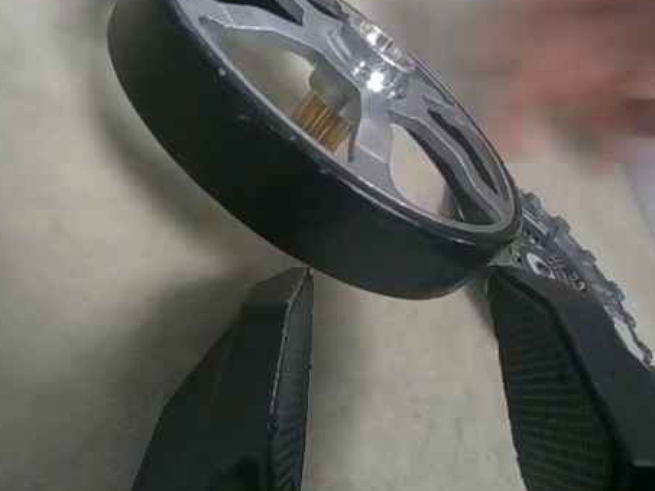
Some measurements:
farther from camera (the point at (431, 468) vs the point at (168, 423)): point at (431, 468)
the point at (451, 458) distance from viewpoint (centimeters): 13.0
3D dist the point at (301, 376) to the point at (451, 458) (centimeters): 5.6
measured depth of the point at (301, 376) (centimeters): 9.4
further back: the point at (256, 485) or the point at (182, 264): point at (182, 264)
